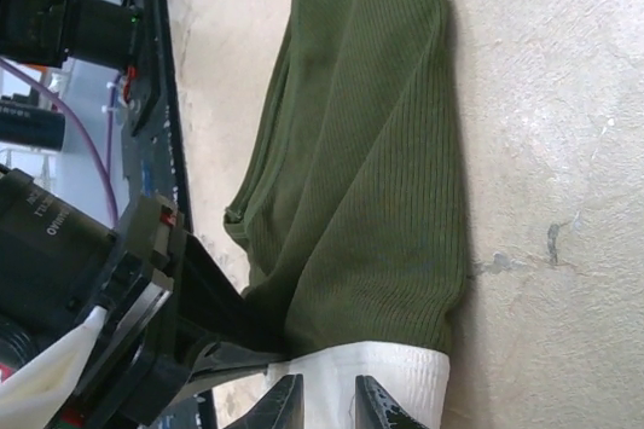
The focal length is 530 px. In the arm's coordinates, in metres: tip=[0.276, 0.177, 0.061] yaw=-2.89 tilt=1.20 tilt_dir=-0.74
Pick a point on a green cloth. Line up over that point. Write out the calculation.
Green cloth: at (347, 212)
Where the gripper would land: (431, 379)
Offset right in the picture ≈ -0.035 m
Offset up in the picture ≈ 0.063 m
Picture right, in the arm's axes = (cos(yaw), sin(yaw)) = (cos(-2.89), sin(-2.89)) = (-0.969, -0.249)
Picture up, in the arm's axes = (-sin(yaw), cos(yaw)) = (0.249, -0.969)
Move = offset right × picture right + offset up × picture up = -0.035 × (-0.969, -0.249) + 0.063 × (0.249, -0.969) = (0.050, -0.052) m
Target = tip + move = (0.276, 0.177) + (0.050, -0.052) = (0.326, 0.125) m
Distance to move = √(0.050² + (-0.052)²) = 0.072 m
Lined up to begin with (within 0.02 m)? 0.072 ≥ 0.02, so no
